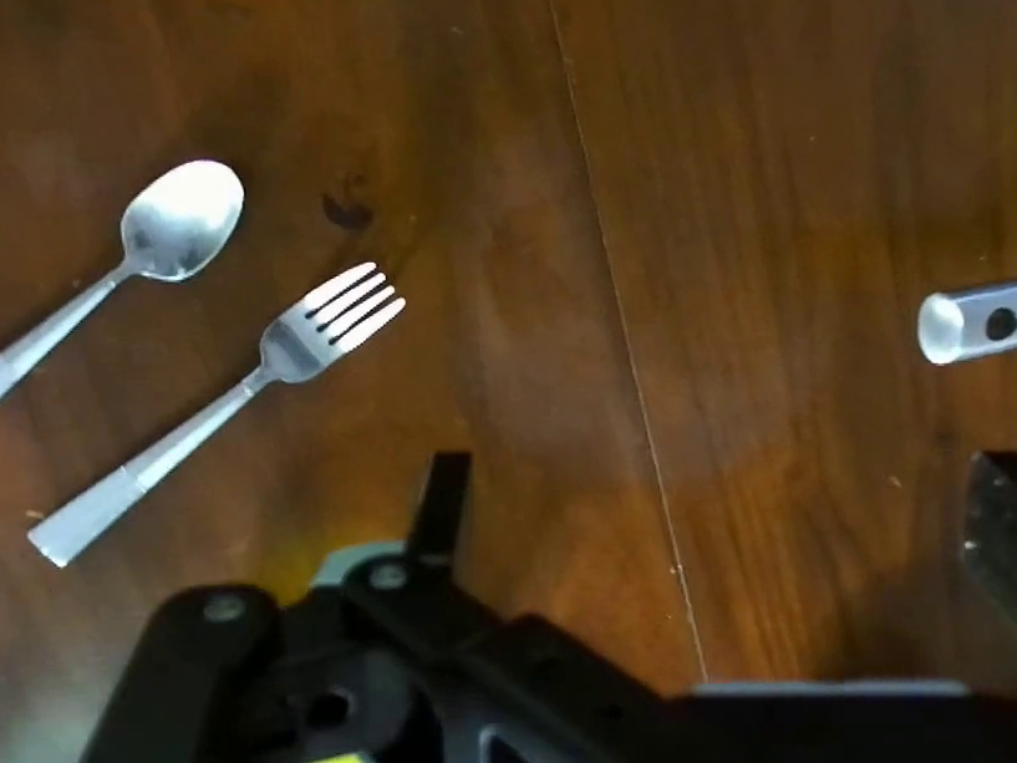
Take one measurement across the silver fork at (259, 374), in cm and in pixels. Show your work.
True size ~ 18.1 cm
Edge pixels: (34, 543), (386, 280)
Apparent size = sqrt((386 - 34)**2 + (543 - 280)**2) = 439 px
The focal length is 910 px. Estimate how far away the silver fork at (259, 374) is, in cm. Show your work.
Distance = focal length * true size / apparent size = 910 * 18.1 / 439 = 37.5 cm
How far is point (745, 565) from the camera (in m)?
0.433
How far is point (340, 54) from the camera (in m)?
0.348
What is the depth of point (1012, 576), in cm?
14.5
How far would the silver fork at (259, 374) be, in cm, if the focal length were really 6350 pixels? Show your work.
Distance = focal length * true size / apparent size = 6350 * 18.1 / 439 = 261.8 cm
